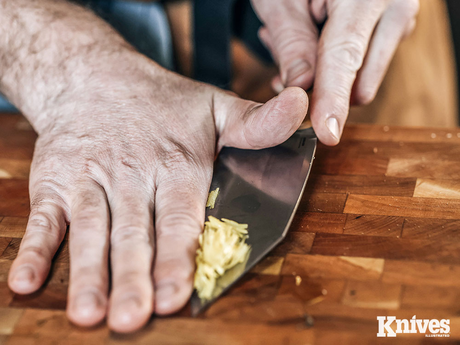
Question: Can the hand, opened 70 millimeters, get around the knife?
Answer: Yes

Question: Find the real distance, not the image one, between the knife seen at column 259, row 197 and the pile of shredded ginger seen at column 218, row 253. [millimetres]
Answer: 39 millimeters or so.

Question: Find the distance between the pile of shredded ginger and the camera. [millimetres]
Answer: The depth is 266 millimeters.

